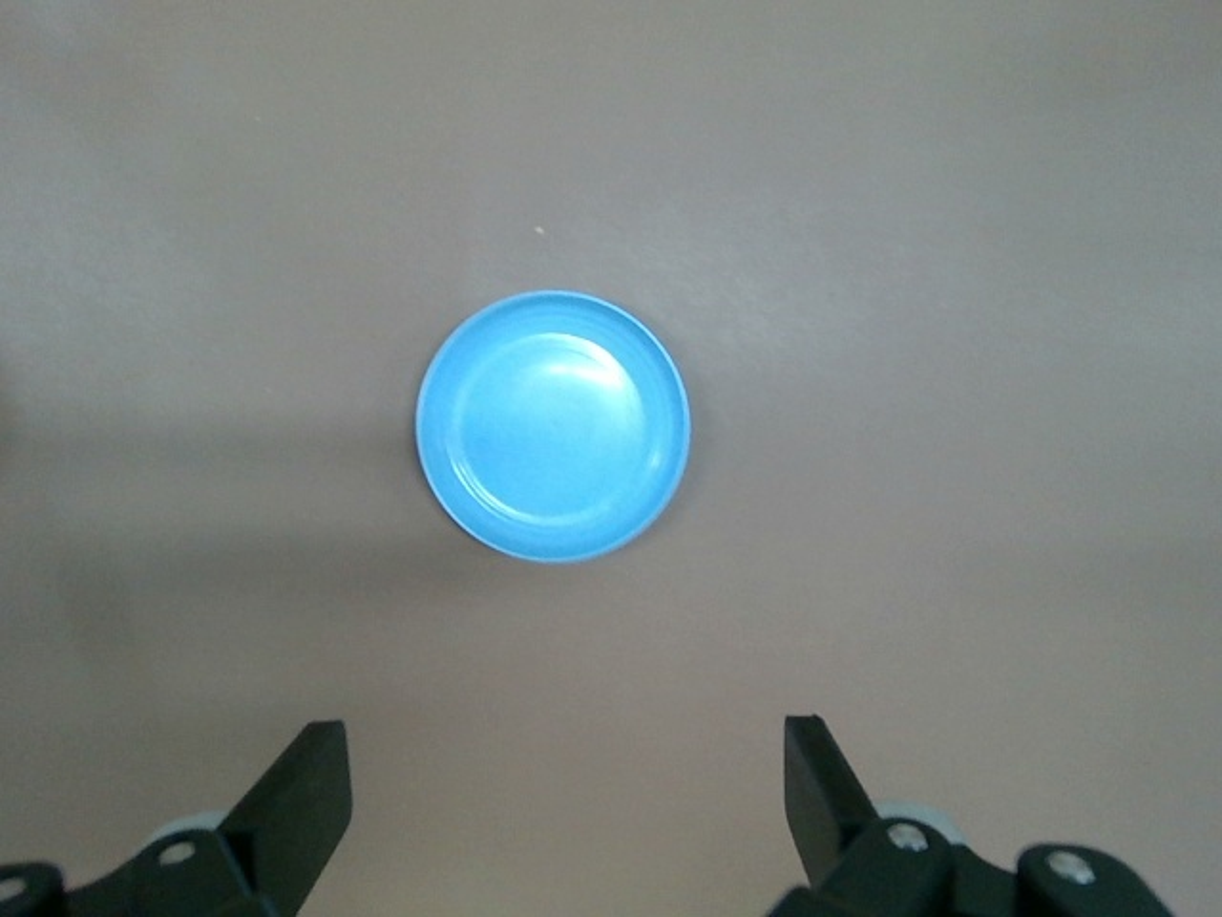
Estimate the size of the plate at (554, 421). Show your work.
Real size ≈ 19.8 cm
Edges: (417, 426), (690, 426)
Apparent size = 690 - 417 = 273 px
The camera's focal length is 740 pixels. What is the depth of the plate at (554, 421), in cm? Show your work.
Depth = focal length · real size / apparent size = 740 · 19.8 / 273 = 53.7 cm
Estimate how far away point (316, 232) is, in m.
0.53
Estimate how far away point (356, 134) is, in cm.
52.0
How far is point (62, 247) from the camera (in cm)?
51.6
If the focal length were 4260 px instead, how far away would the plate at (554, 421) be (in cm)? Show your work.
Depth = focal length · real size / apparent size = 4260 · 19.8 / 273 = 309.0 cm
